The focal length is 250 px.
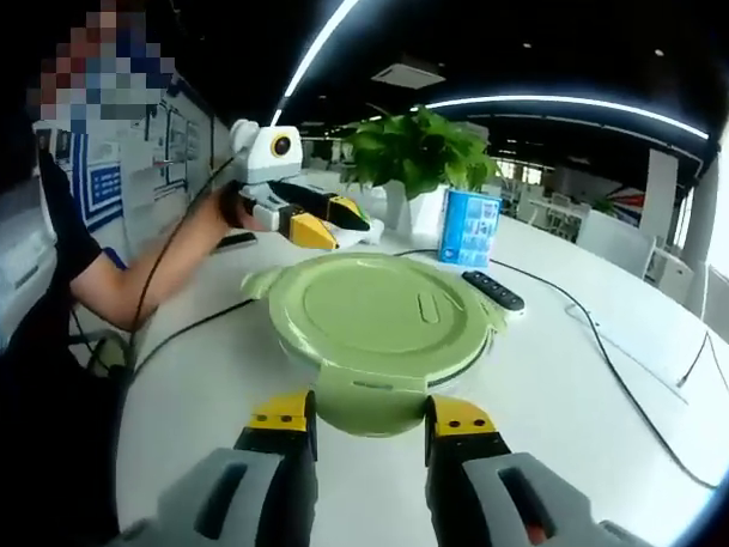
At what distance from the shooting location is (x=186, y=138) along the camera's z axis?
2894 millimetres

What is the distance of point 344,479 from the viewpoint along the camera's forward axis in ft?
0.401

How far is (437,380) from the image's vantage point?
0.392 feet

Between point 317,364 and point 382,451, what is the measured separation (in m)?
0.087

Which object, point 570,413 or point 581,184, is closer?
point 570,413

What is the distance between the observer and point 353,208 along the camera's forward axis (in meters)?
0.254

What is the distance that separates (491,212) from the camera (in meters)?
0.396

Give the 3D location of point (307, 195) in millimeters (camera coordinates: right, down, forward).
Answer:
(-67, -89, 277)

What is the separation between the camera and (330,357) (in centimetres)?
12.4

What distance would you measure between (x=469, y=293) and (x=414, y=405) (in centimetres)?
11.7

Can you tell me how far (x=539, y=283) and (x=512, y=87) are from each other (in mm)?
4312

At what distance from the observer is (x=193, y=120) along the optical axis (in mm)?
3038

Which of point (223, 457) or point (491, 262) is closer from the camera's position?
point (223, 457)

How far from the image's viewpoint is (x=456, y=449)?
0.061 metres

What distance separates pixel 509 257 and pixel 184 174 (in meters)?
4.348

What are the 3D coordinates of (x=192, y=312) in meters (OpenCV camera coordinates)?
(-0.223, 0.050, 0.269)

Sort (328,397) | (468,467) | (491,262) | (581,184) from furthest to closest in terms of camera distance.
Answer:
(581,184) > (491,262) > (328,397) > (468,467)

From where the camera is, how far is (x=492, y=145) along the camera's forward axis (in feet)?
15.970

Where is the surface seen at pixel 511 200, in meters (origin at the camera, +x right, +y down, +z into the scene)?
(3.080, -1.555, 4.534)

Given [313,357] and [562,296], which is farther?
[562,296]

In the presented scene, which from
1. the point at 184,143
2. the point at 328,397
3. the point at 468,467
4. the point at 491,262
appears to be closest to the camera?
the point at 468,467

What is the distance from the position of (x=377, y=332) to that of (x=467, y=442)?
0.094 metres

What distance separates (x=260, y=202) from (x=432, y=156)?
15.22 inches
